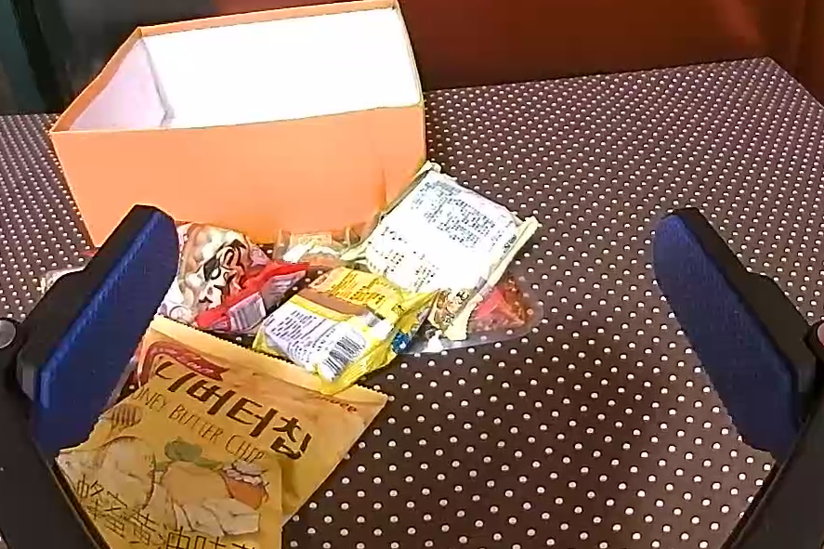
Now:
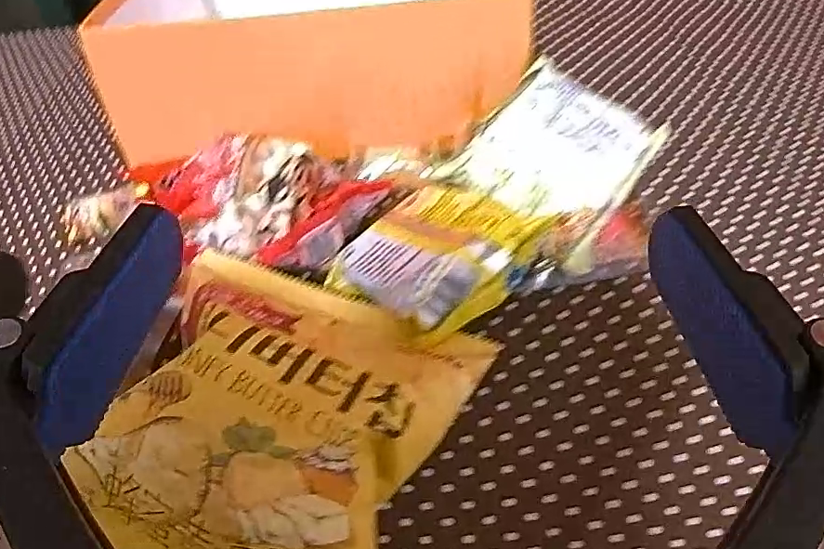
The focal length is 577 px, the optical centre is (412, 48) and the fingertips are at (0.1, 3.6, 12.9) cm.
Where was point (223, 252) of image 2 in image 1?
[170, 318]
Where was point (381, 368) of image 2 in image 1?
[287, 408]
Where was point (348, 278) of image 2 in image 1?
[270, 340]
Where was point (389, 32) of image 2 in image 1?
[304, 141]
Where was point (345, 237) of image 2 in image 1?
[267, 308]
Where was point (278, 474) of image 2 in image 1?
[205, 481]
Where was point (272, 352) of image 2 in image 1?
[203, 391]
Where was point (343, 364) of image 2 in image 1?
[256, 403]
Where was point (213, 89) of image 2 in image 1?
[163, 185]
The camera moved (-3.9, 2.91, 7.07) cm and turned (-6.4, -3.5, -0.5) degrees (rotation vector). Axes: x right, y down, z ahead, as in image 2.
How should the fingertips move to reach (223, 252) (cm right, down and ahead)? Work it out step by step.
Same point in image 1: (170, 318)
Lens distortion: too large to triangulate
Estimated depth ≈ 28.6 cm
Right of the camera ≈ -10.2 cm
Down from the camera ≈ 11.0 cm
Offset = (right, down, depth) − fingertips = (-10.2, 11.0, 28.6) − (0.1, 3.6, 12.9) = (-10.3, 7.4, 15.7) cm
If I closed now, would that point be between the fingertips? no
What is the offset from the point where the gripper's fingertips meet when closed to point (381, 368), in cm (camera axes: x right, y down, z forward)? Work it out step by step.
Same point in image 1: (287, 408)
Lens distortion: too large to triangulate
Estimated depth ≈ 21.2 cm
Right of the camera ≈ -1.3 cm
Down from the camera ≈ 13.2 cm
Offset = (right, down, depth) − fingertips = (-1.3, 13.2, 21.2) − (0.1, 3.6, 12.9) = (-1.4, 9.6, 8.3) cm
If I closed now, would that point be between the fingertips? no
